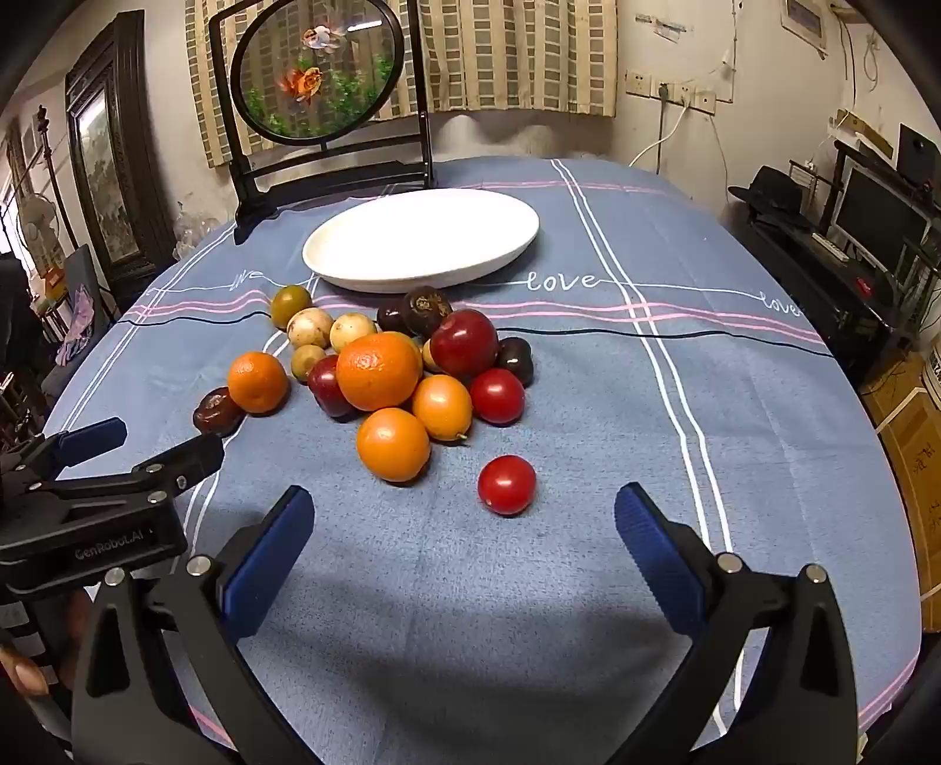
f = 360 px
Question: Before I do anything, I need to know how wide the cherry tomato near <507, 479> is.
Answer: Around 2.8 cm

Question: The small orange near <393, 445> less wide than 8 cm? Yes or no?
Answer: Yes

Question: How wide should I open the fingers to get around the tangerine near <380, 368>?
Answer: Around 4.7 cm

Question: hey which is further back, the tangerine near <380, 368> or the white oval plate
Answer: The white oval plate

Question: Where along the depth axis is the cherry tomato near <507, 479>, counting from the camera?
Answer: Around 16.7 cm

